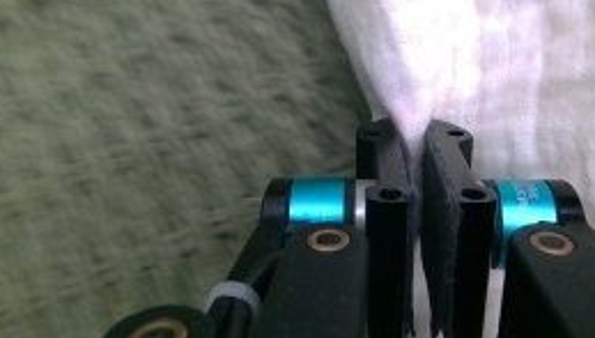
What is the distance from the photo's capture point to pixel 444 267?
0.08 m

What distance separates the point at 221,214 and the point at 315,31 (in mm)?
50

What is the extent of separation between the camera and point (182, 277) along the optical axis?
0.427ft

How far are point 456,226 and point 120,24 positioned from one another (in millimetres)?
90

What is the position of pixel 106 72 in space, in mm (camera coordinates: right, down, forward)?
(-45, -23, 123)

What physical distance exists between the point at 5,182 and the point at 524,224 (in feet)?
0.40

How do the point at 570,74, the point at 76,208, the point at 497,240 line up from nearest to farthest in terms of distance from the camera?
1. the point at 497,240
2. the point at 570,74
3. the point at 76,208

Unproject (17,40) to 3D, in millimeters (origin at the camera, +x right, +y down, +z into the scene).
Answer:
(-66, -31, 125)

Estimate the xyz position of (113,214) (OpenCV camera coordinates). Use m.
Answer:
(-0.044, 0.011, 0.129)

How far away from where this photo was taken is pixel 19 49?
12.5cm

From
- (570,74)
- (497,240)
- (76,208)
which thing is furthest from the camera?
(76,208)

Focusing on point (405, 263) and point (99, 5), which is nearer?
point (405, 263)

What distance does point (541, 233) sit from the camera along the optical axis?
0.230 ft

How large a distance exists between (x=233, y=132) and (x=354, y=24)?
42 millimetres

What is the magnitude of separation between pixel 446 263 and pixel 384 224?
0.042ft

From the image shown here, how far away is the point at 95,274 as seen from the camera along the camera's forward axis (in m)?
0.13

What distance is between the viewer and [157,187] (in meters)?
0.13

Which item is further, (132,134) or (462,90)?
(132,134)

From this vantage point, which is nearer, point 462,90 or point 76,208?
point 462,90

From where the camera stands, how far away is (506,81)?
0.10m

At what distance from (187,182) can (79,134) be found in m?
0.03

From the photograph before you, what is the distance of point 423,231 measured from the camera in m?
0.10

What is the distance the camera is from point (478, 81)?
0.10 metres
